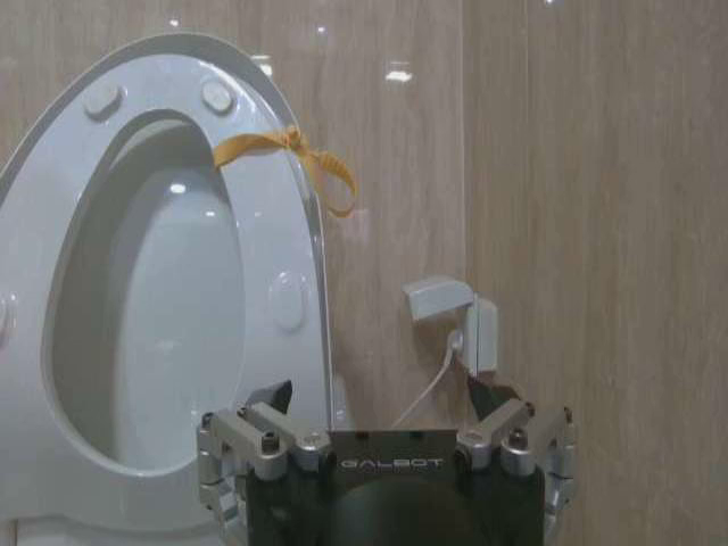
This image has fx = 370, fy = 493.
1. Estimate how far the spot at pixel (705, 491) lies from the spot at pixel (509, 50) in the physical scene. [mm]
520 millimeters
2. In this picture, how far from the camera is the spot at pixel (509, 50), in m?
Close to 0.614 meters.
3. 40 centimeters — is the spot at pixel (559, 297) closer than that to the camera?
no
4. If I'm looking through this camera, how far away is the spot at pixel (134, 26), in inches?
The depth is 26.8 inches.
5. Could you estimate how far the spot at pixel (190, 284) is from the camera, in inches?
It's about 17.3 inches away.
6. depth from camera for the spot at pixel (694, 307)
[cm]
Close to 32.0 centimeters.
